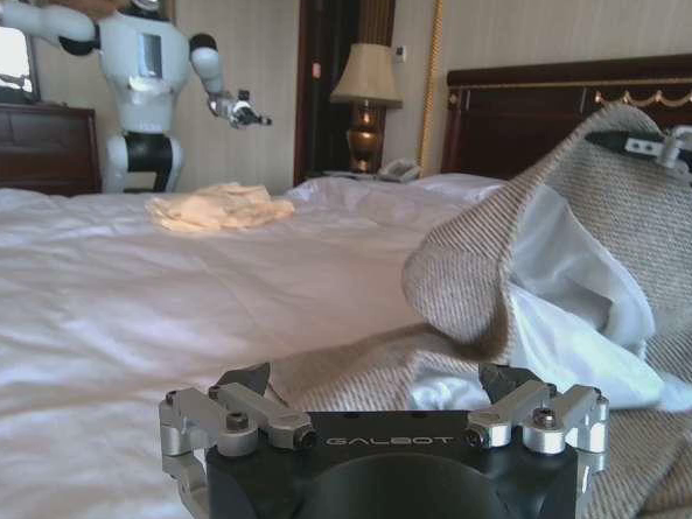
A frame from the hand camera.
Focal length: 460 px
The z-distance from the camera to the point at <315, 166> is 3.94 metres.
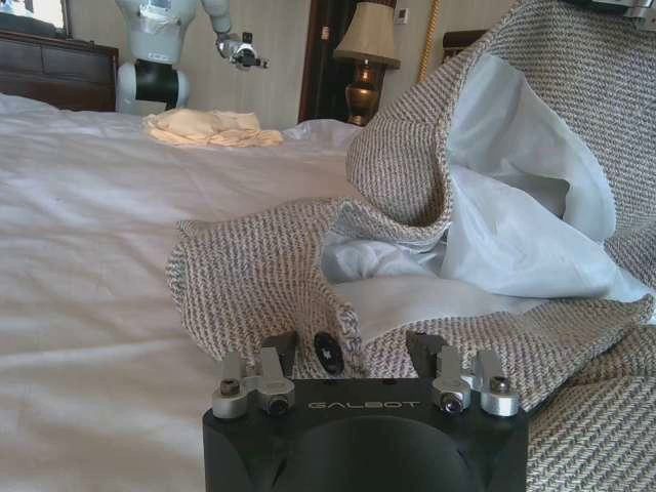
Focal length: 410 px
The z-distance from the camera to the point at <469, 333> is 0.27 metres.
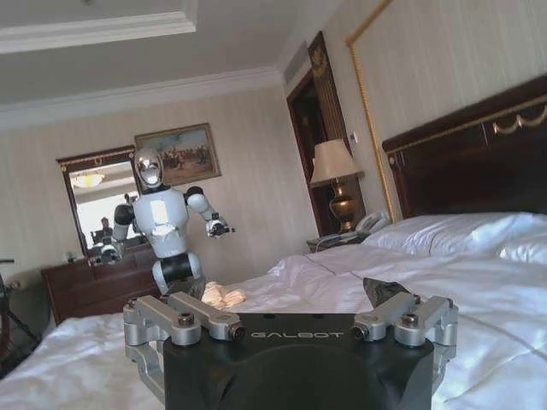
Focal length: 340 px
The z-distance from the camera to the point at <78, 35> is 2.52 metres.
